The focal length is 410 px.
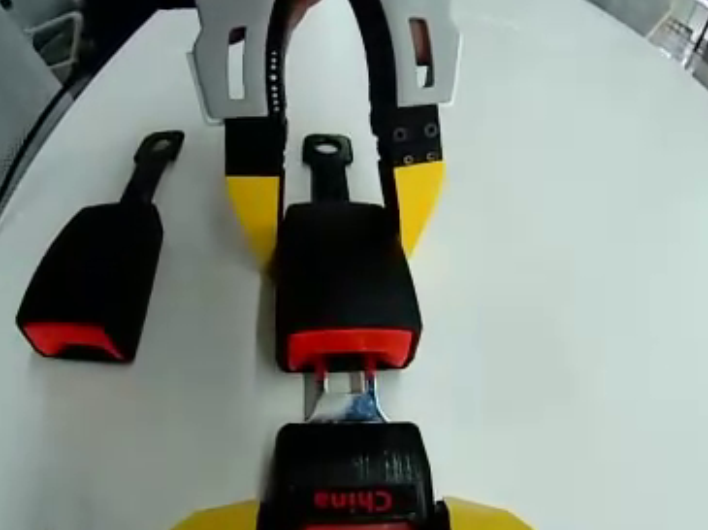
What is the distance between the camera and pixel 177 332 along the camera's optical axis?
15.6cm

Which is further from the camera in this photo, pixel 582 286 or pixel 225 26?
pixel 582 286

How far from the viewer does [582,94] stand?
14.68 inches

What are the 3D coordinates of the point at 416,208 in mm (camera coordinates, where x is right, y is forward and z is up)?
(25, 163, 23)

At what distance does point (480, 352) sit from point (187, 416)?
0.122 meters

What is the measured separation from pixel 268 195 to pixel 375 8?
0.082 m

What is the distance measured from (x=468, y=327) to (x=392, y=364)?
0.049m

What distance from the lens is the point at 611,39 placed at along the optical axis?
55.5cm

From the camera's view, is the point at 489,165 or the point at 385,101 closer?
the point at 385,101

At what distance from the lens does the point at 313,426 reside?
12.4cm

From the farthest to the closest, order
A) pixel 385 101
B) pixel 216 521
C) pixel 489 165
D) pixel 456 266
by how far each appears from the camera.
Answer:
pixel 489 165 → pixel 456 266 → pixel 385 101 → pixel 216 521

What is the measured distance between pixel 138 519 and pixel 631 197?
37.5 cm

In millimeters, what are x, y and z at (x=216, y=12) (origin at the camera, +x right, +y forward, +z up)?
(-45, 118, 90)

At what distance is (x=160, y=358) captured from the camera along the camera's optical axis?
0.485 feet

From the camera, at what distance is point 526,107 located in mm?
326

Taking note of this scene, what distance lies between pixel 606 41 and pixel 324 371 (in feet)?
2.407

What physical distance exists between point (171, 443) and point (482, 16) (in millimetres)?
589

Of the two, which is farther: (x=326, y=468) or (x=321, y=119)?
(x=321, y=119)

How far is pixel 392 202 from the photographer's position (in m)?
0.163

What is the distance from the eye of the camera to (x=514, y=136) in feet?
0.951

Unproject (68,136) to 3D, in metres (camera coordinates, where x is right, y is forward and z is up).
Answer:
(-0.210, 0.247, 0.107)

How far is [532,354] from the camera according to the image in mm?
171

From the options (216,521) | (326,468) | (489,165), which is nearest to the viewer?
(216,521)
